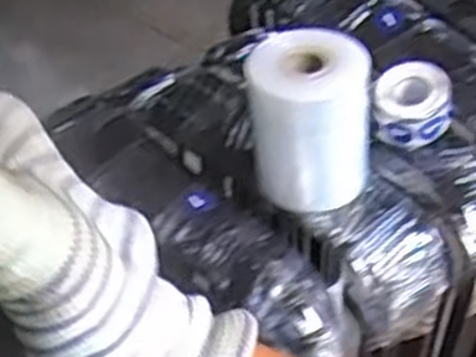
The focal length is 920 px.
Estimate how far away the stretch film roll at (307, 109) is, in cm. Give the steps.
Edges: (307, 28), (307, 214)
Physical span ≈ 13.3 cm
Span in pixels = 214 − 28 = 186 px
Depth = focal length × physical span ÷ span in pixels = 920 × 13.3 ÷ 186 = 65.8 cm
